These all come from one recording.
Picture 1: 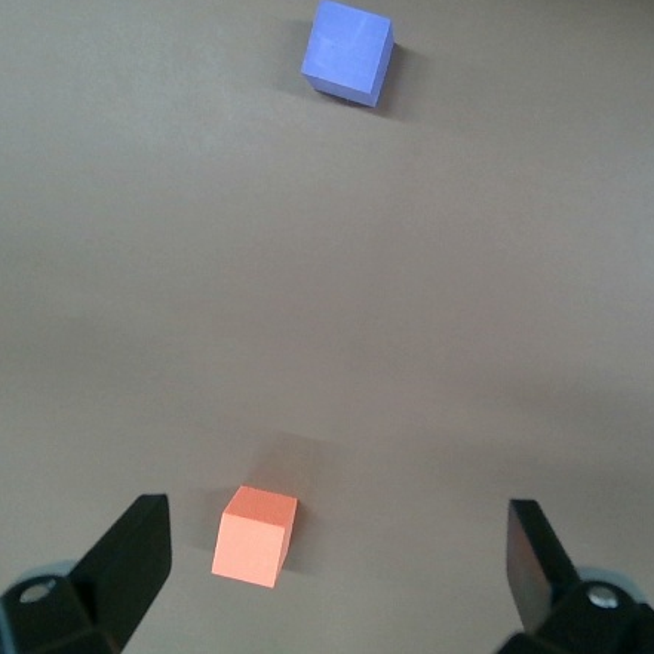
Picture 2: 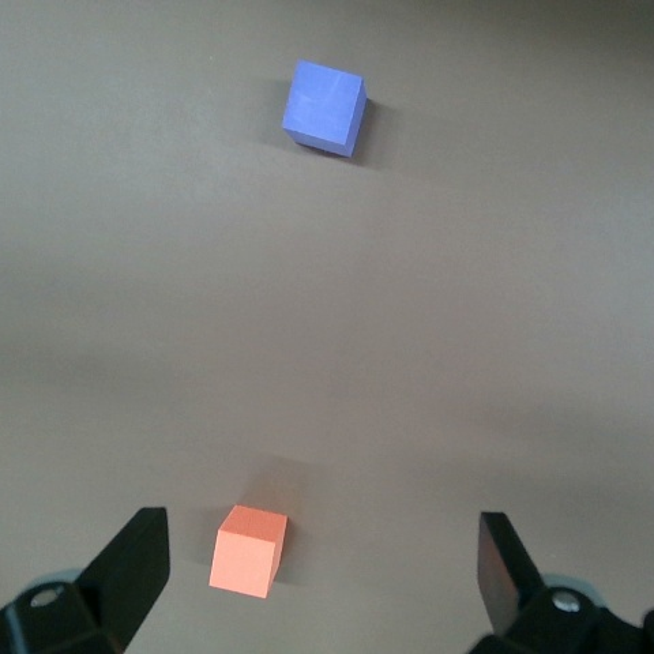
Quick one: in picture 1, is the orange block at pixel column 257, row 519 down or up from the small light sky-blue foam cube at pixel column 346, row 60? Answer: Down
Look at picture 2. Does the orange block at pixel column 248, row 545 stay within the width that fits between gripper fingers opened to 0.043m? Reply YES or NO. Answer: NO
